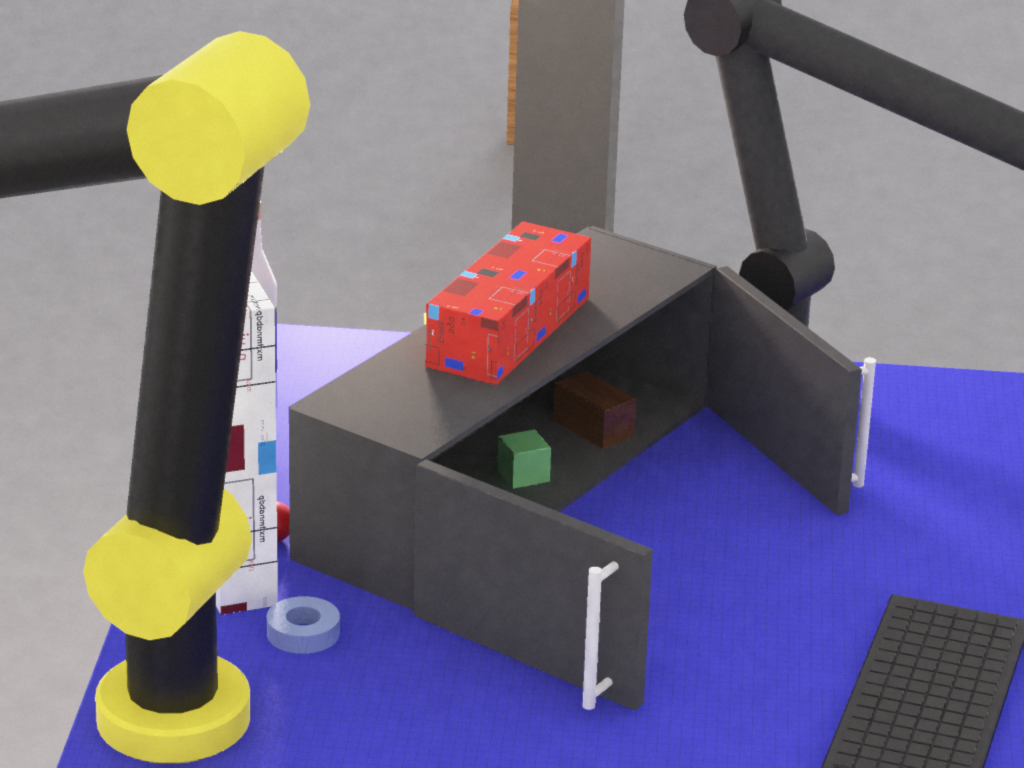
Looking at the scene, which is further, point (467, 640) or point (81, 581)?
point (81, 581)

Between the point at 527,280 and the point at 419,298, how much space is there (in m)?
2.419

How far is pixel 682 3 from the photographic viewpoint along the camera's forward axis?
6585mm

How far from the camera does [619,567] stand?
2.585 m

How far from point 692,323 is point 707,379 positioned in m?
0.064

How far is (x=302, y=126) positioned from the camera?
2.347m

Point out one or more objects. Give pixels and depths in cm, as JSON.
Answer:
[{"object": "block", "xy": [594, 409], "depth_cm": 303.2}]

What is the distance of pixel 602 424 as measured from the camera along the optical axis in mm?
3029

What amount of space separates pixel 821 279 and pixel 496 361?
1.464ft

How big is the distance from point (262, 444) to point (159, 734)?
0.974ft

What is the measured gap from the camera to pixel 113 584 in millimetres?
2493

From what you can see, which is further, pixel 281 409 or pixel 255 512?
pixel 281 409

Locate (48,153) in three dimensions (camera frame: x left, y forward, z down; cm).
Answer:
(36.6, 236.9, -18.2)

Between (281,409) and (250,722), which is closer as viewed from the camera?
(250,722)

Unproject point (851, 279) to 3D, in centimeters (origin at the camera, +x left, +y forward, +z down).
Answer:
(-61.1, 539.5, -18.8)

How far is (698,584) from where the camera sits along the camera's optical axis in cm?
283.1

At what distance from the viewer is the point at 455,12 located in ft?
21.323

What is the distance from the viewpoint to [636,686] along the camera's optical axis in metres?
2.626
